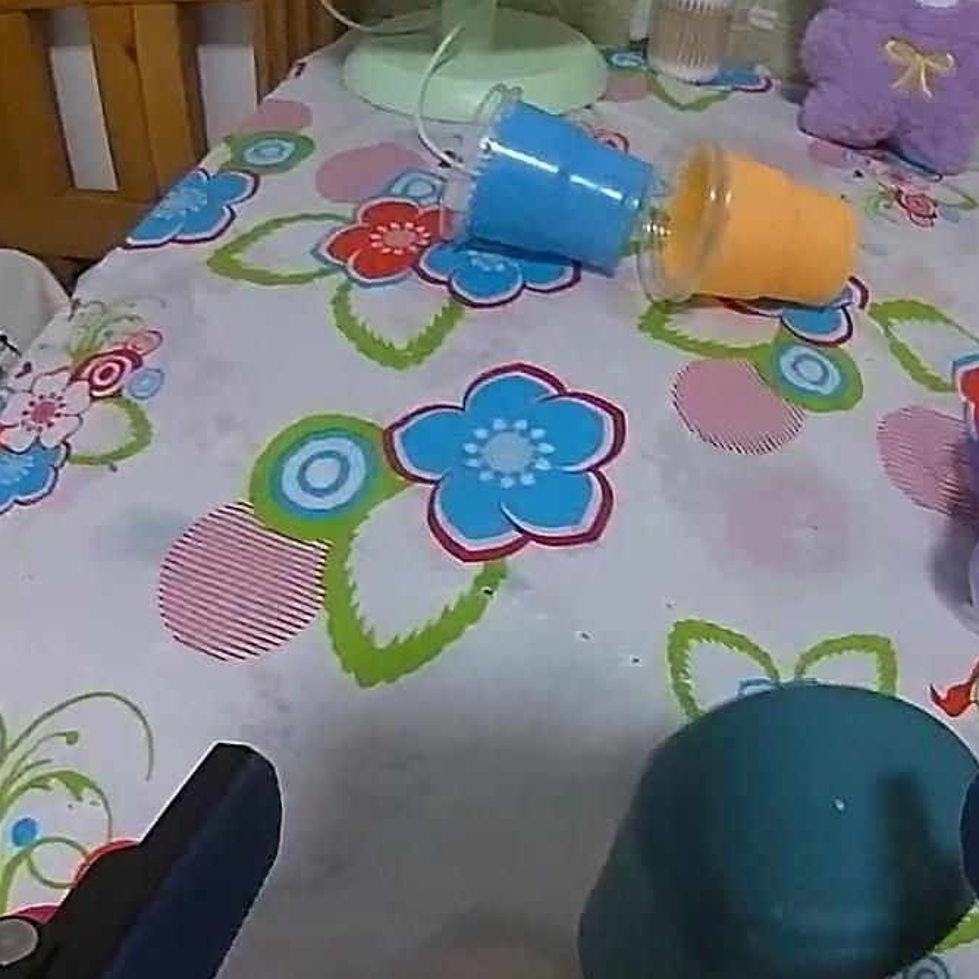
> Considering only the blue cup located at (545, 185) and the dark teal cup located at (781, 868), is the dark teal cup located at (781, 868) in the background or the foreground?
the foreground
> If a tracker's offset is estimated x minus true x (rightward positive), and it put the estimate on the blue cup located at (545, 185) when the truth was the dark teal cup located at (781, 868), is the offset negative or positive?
negative
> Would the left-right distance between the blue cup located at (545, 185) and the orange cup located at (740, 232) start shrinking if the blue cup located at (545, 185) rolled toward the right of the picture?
yes
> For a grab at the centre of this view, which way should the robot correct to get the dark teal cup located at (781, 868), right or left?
right
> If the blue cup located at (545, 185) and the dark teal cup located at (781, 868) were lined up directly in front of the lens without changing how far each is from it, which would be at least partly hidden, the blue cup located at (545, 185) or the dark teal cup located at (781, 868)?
the blue cup
